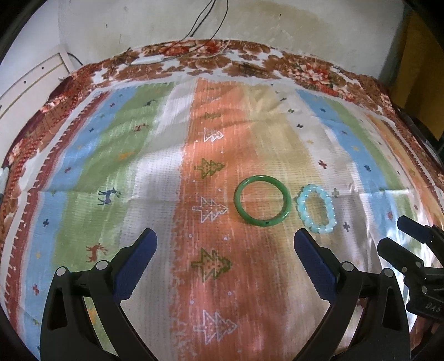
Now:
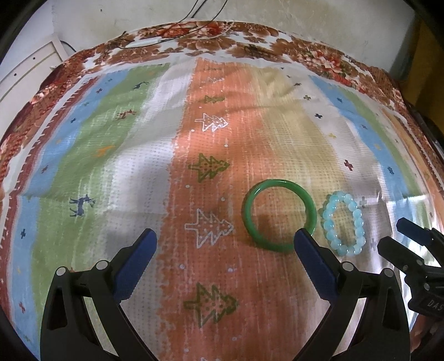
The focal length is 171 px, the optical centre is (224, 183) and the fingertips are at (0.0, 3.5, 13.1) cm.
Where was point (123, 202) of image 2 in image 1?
[145, 192]
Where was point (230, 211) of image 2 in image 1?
[225, 198]
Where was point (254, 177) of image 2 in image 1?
[243, 174]
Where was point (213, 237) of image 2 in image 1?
[213, 216]
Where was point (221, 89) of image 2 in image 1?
[218, 107]
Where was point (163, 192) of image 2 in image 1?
[175, 185]
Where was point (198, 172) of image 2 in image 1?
[201, 171]
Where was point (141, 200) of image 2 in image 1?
[159, 191]
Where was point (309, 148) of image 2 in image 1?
[288, 152]
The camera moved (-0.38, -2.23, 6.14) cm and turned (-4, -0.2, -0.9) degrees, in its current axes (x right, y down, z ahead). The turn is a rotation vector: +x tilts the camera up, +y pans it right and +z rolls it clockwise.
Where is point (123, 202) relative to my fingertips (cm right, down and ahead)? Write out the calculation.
Match in image 1: (145, 192)
Lens distortion: too large to triangulate
Estimated depth ≈ 14.7 cm
Right of the camera ≈ -10.0 cm
Down from the camera ≈ 1.8 cm
From the fingertips = (right, down, depth) − fingertips = (-10.0, 1.8, 14.7) − (0.0, 3.5, 13.1) = (-10.0, -1.7, 1.6) cm
Between the fingers? no
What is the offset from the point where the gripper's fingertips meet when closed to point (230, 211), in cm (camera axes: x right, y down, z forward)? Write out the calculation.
Match in image 1: (225, 198)
Lens distortion: small
Without the rotation = (225, 198) rotated by (4, 0.2, 0.9) degrees = (225, 186)
Shift in y = 186 − 211 = -25 px
Pixels from centre = 186 − 183 = 3 px
Depth = (focal length × move down − pixels from centre × move ahead) ÷ shift = (171 × (-2.23) − 3 × 6.14) ÷ (-25) = (-381.33 − 18.42) ÷ (-25) = -399.75 ÷ (-25) = 16.0 cm
Right of the camera = (x − centre x) × depth ÷ focal length = (230 − 224) × 16.0 ÷ 171 = 0.6 cm
Down from the camera = (y − centre y) × depth ÷ focal length = (211 − 183) × 16.0 ÷ 171 = 2.6 cm
From the fingertips = (right, down, depth) − fingertips = (0.6, 2.6, 16.0) − (0.0, 3.5, 13.1) = (0.6, -0.9, 2.9) cm
Between the fingers? no
